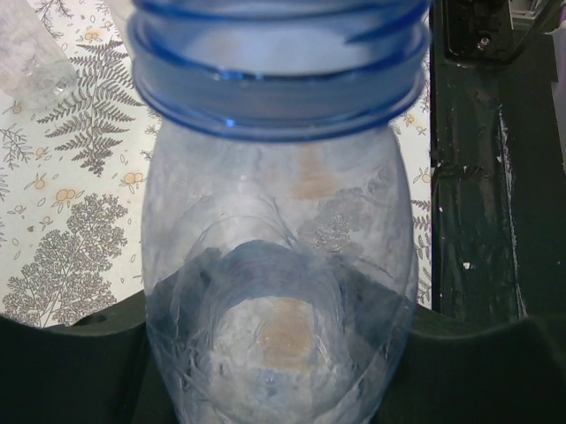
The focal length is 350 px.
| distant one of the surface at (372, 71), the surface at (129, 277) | The surface at (372, 71). |
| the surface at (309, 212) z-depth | 29.0 cm. |
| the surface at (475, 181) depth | 31.7 cm. |
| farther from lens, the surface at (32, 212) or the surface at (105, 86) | The surface at (105, 86). |
